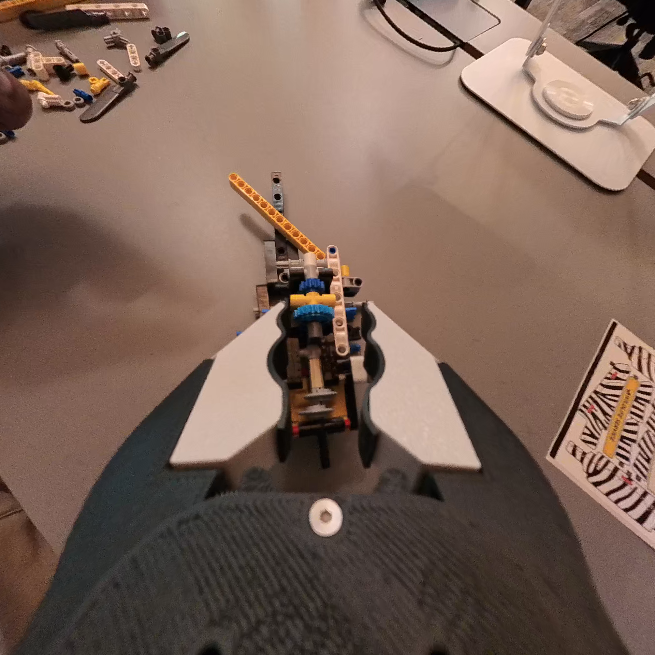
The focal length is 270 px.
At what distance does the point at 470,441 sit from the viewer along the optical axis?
0.221ft

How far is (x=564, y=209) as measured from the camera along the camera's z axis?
10.94 inches

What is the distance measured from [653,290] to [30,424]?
49.2cm

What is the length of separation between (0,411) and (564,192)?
48.7 cm

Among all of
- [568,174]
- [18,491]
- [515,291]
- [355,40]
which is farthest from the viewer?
[355,40]

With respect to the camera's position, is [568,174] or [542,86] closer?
[568,174]

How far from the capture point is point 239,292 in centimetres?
19.9

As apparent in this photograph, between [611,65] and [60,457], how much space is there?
265.2cm

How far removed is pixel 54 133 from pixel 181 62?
0.136m

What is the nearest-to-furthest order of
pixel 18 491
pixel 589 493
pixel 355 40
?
1. pixel 18 491
2. pixel 589 493
3. pixel 355 40

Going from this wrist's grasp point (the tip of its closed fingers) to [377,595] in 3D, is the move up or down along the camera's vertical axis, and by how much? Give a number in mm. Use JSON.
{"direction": "down", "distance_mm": 55}

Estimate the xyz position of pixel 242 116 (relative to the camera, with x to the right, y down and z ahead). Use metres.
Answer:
(-0.079, -0.196, 0.255)

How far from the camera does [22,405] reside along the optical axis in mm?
157

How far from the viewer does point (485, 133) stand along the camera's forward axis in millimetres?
299

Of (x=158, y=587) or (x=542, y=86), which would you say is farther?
(x=542, y=86)

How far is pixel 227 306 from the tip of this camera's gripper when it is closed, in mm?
82

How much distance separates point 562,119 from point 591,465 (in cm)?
36.3

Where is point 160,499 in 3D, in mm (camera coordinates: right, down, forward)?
(-34, 35, 56)

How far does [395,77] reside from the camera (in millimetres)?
308

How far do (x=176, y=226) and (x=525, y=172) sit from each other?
13.47 inches

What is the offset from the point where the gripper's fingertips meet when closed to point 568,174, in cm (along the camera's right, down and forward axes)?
(26.0, -15.1, 14.4)

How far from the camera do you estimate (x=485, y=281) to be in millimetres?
234

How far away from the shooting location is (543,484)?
0.059 m

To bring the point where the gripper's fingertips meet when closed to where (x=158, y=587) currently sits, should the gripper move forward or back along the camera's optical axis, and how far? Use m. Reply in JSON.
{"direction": "back", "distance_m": 0.111}

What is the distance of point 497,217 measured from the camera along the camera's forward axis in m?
0.261

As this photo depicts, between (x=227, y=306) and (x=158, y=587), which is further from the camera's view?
(x=227, y=306)

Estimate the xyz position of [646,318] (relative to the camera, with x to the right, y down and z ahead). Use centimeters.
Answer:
(28.5, -0.8, 24.5)
